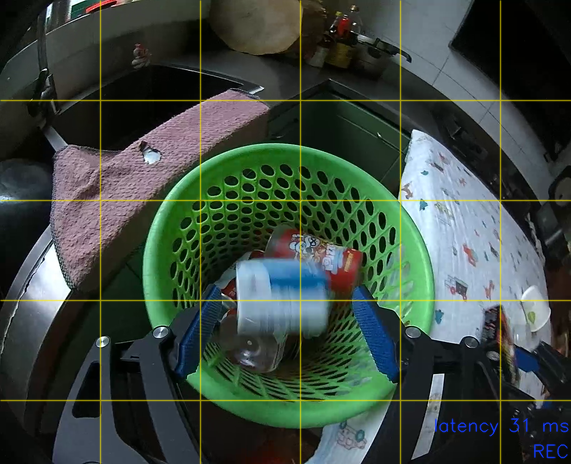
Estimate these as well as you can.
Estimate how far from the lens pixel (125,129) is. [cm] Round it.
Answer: about 43 cm
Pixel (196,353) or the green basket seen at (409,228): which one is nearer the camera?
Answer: pixel (196,353)
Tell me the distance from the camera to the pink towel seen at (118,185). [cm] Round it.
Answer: about 18 cm
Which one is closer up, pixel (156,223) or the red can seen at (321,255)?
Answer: pixel (156,223)
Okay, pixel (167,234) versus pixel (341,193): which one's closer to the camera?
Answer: pixel (167,234)
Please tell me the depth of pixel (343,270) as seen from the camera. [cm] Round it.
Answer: about 25 cm
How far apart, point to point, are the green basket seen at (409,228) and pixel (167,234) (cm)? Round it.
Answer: about 24 cm
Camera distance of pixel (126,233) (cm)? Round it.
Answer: about 17 cm
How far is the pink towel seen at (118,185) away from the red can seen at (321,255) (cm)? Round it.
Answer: about 25 cm
